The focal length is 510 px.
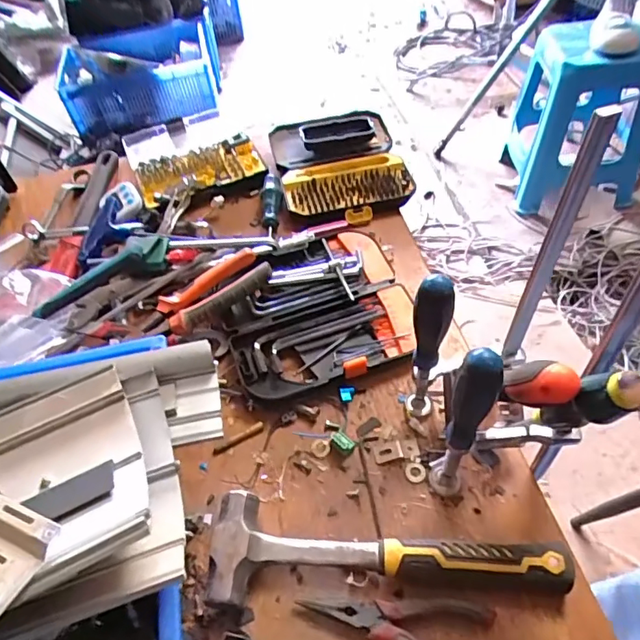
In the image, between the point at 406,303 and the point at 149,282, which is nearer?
the point at 406,303

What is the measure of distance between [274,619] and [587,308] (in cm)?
121.2

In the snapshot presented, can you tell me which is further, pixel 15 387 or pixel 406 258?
pixel 406 258

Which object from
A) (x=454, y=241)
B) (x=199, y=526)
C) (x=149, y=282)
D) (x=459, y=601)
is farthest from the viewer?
(x=454, y=241)

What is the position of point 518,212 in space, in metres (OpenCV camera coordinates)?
(0.593, -0.320, 1.534)

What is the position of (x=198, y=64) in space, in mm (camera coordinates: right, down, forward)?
(-440, -924, 1860)

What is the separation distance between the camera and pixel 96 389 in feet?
1.349

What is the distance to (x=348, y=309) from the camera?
1.932 ft

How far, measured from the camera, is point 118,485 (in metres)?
0.341

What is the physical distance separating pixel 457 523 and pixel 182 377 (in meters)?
0.276

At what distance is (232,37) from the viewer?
2374 millimetres

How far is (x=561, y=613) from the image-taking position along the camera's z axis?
41.1 cm

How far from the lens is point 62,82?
184.7 cm

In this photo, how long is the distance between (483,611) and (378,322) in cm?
29.1

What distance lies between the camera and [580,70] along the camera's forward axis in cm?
124.5

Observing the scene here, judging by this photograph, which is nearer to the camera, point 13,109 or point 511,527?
point 511,527

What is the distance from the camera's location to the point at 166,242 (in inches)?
25.16

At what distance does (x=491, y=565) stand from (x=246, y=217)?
1.701ft

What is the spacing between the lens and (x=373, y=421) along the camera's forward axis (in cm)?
52.4

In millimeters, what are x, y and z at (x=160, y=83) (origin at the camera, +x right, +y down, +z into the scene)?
(-565, -836, 1817)

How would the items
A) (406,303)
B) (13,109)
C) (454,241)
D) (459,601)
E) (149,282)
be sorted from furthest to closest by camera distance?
(13,109) > (454,241) > (149,282) > (406,303) > (459,601)

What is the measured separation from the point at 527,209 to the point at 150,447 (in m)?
1.431

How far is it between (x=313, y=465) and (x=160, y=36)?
204.5 cm
